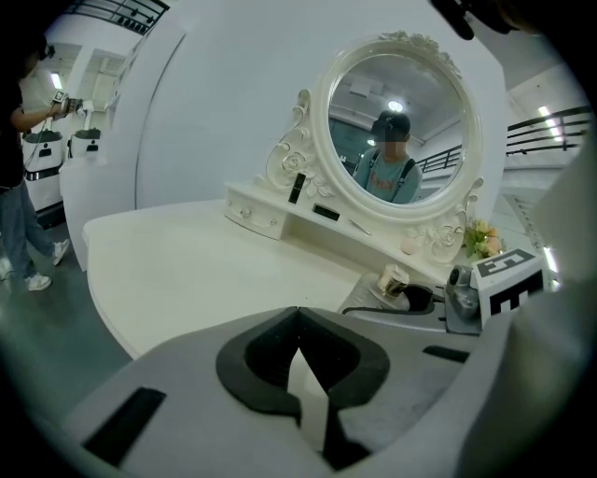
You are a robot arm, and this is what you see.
Hey, which is nearer the camera, pixel (x=177, y=273) or pixel (x=413, y=209)? Answer in a sentence.
Pixel (x=177, y=273) is closest.
How far is pixel (x=193, y=156) located from pixel (x=413, y=209)? Answer in a sentence.
The distance is about 844 millimeters.
What distance is pixel (x=402, y=168) from the camera at? Answer in a sentence.
It's 322 millimeters away.
